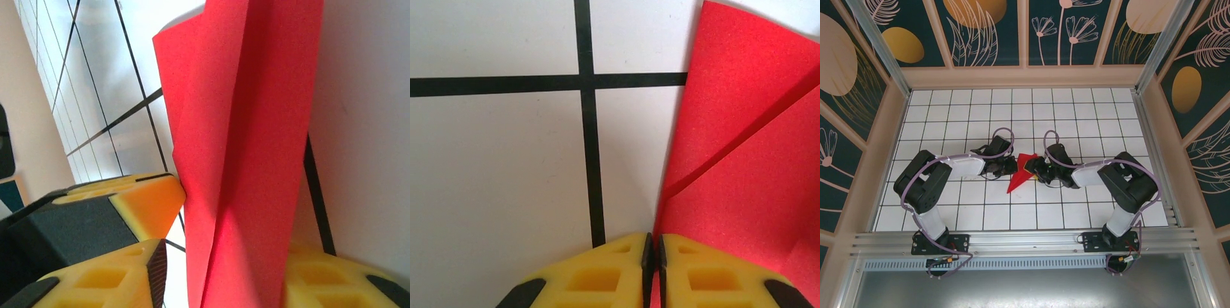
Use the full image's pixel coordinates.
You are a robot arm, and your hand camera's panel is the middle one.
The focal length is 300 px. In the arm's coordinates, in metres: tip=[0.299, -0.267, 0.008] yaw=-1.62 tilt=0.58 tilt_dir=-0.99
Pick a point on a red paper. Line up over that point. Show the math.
Red paper: pixel (773, 181)
Spot straight below the gripper: (654, 247)
Offset right in the picture: about 0.042 m
Offset up in the picture: about 0.017 m
Picture right, in the arm's axes = (cos(yaw), sin(yaw)) = (cos(-1.62), sin(-1.62)) = (-0.049, -0.999)
Picture up, in the arm's axes = (-sin(yaw), cos(yaw)) = (0.999, -0.049)
Move = offset right * picture right + offset up * picture up = 0.042 * (-0.049, -0.999) + 0.017 * (0.999, -0.049) = (0.015, -0.043) m
New position = tip + move = (0.299, -0.267) + (0.015, -0.043) = (0.314, -0.310) m
Length of the move = sqrt(0.015^2 + (-0.043)^2) = 0.046 m
Already lined up (within 0.02 m)? 0.046 >= 0.02, so no
